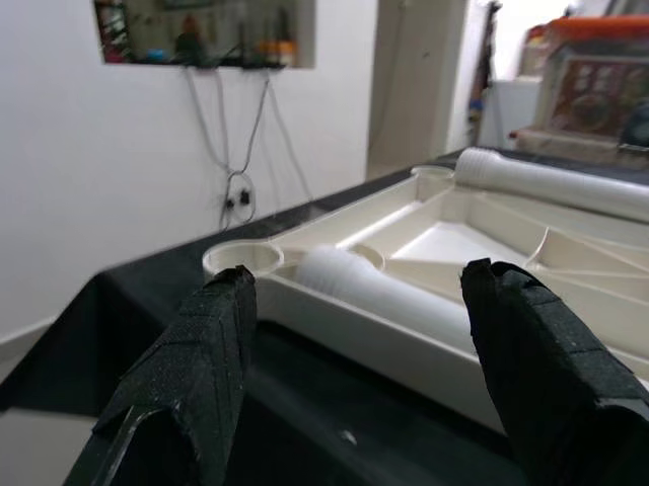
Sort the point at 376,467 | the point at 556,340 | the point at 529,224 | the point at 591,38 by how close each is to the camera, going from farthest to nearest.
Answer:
1. the point at 591,38
2. the point at 529,224
3. the point at 376,467
4. the point at 556,340

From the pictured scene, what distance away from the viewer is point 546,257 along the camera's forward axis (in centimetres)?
32.1

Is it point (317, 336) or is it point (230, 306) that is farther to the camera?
point (317, 336)

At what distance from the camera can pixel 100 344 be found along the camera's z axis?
1.016ft

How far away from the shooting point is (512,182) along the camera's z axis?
40.7 cm

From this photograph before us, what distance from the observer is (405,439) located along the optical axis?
0.606 ft

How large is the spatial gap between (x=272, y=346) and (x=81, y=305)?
0.543 ft

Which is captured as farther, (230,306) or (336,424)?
(336,424)

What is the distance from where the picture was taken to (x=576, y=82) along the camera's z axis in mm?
1002

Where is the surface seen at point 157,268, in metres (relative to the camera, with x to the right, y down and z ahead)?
(-0.128, 0.021, 0.313)

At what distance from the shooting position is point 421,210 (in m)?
0.387

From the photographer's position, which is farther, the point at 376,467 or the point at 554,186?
the point at 554,186

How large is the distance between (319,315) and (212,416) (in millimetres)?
167

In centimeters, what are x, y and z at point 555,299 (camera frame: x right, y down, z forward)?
(4.4, 1.1, 7.8)

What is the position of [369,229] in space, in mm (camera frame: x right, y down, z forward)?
(40, -10, 374)

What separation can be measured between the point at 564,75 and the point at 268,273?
1.078 metres

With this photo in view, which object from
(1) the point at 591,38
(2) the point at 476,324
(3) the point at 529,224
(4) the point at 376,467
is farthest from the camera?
(1) the point at 591,38

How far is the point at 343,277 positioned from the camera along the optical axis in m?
0.243

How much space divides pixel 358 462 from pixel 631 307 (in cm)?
19.2

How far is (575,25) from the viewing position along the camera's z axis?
98.4cm

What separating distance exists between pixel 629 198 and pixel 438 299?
24.2cm

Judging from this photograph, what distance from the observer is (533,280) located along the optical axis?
85 millimetres

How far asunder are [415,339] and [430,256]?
14.2 cm
